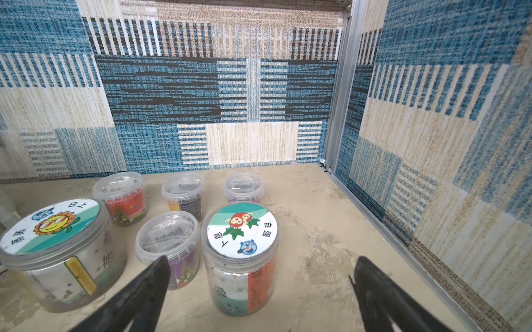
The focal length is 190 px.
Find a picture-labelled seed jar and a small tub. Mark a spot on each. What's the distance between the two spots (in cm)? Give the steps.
Picture-labelled seed jar: at (239, 230), depth ≈ 20.9 cm
Small tub: at (119, 189), depth ≈ 30.3 cm
Offset across the image ≈ 20.9 cm
Depth offset = 30.3 - 20.9 = 9.4 cm
Total distance = √(offset across the image² + depth offset²) = √(20.9² + 9.4²) = 22.9 cm
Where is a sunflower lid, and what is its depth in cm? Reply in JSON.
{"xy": [54, 224], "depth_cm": 19.7}
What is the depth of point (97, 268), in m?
0.211
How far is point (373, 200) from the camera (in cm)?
42.4
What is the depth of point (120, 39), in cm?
39.2
